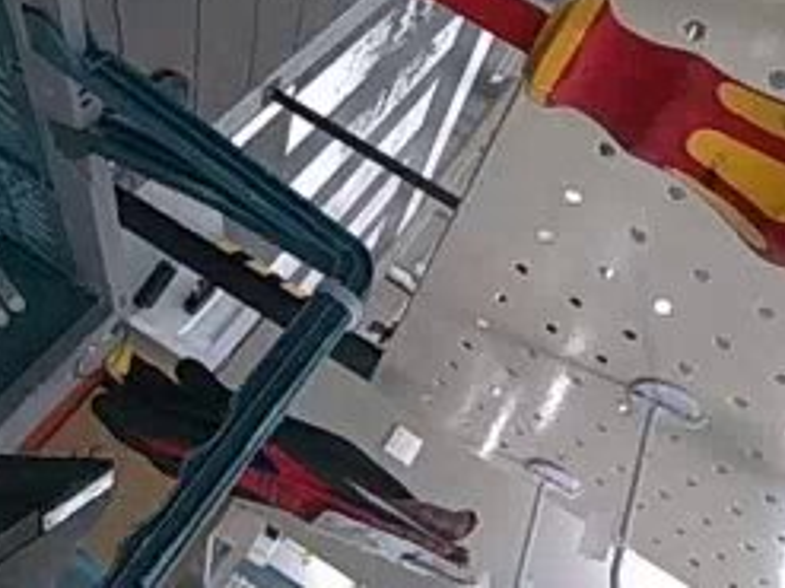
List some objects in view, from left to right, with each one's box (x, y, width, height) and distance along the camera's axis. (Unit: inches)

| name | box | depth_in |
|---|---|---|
| metal pegboard hook | [515, 458, 67, 130] | 17.6 |
| metal pegboard hook | [610, 378, 99, 210] | 13.4 |

